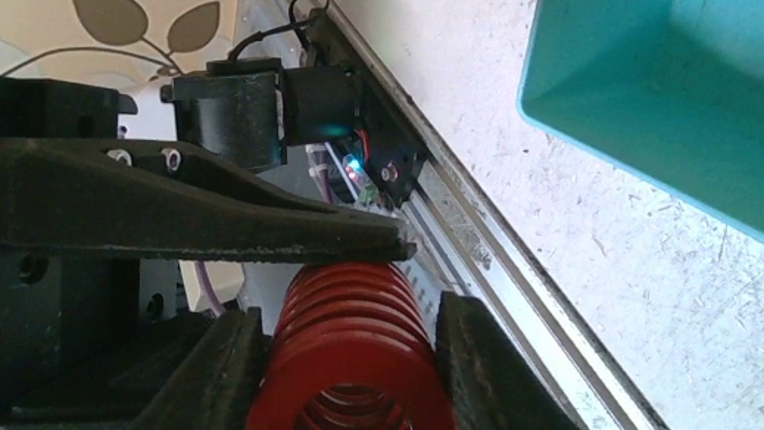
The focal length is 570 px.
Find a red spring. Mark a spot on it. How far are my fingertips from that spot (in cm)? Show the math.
Where the fingertips would meet: at (341, 330), depth: about 9.6 cm
Red spring: at (351, 408), depth: about 9.6 cm
Forward = object depth - fingertip depth = 9.6 - 9.6 = 0.0 cm
Right of the fingertips: about 0.2 cm
Down from the fingertips: about 1.4 cm
Straight-line distance = sqrt(forward^2 + right^2 + down^2) = sqrt(0.0^2 + 0.2^2 + 1.4^2) = 1.4 cm
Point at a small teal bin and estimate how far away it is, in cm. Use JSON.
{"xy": [669, 61], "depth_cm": 23.5}
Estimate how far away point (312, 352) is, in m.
0.084
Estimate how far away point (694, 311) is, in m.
0.245
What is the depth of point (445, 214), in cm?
39.8
